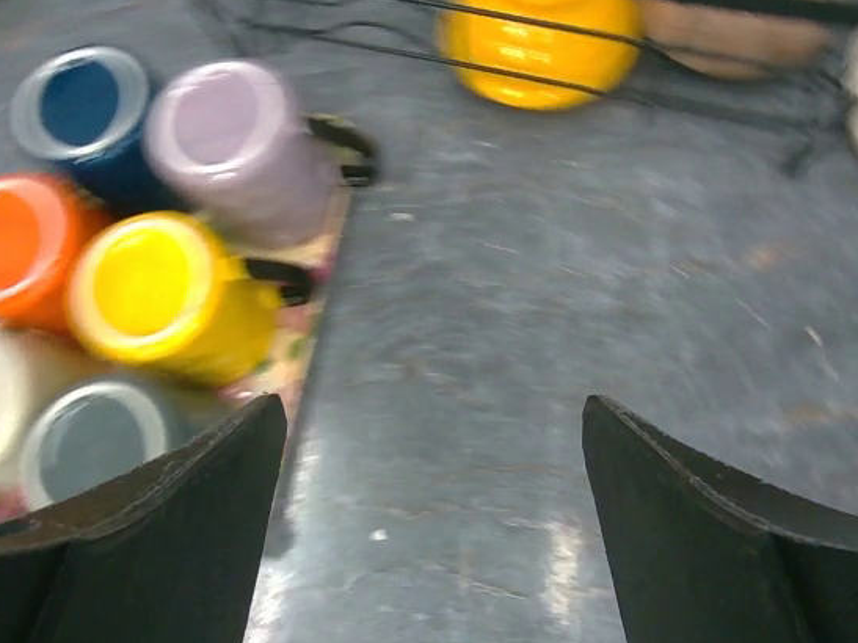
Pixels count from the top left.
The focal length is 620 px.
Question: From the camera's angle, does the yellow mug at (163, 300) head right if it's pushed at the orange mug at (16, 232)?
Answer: no

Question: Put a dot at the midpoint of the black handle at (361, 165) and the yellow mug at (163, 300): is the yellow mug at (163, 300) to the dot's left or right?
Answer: left

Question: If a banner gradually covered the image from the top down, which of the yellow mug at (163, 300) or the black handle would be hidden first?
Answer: the black handle

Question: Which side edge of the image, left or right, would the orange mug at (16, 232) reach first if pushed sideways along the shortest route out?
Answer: left

